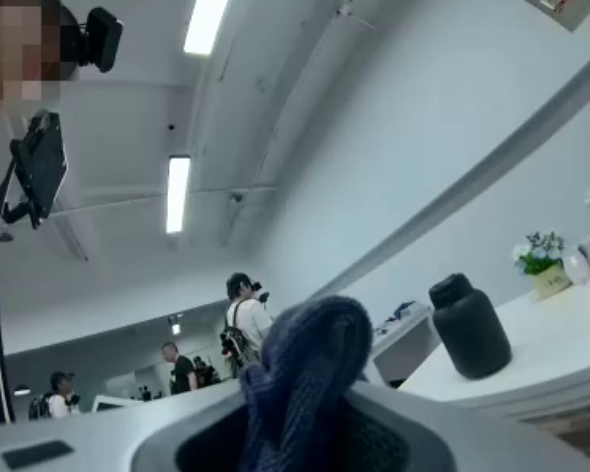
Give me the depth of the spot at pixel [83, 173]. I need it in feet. 7.5 feet.
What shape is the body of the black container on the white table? Roughly cylindrical, with rounded shoulders
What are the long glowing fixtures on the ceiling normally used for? They are used to light up the room.
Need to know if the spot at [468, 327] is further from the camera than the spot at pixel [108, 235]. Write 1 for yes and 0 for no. 0
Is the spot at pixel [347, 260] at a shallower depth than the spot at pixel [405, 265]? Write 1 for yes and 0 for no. 0
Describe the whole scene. This is a tilted view of a white-walled room with a high ceiling, with a bunched dark blue knitted item in the foreground. On the right, a white surface holds a black container and a small pot of flowers. Several people stand in the background on the left, some of them wearing straps or backpacks.
